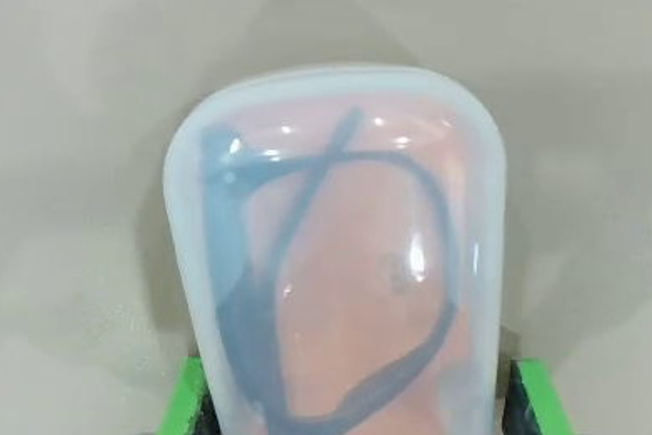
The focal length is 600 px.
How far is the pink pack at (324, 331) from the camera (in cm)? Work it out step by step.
True size ≈ 6.3 cm
Opposite edges: (195, 331), (496, 331)
Size in pixels = 496 − 195 = 301 px
Distance from the camera = focal length × true size / size in pixels = 600 × 6.3 / 301 = 12.6 cm
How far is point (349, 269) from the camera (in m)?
0.116
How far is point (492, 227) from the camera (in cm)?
11.8
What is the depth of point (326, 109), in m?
0.108
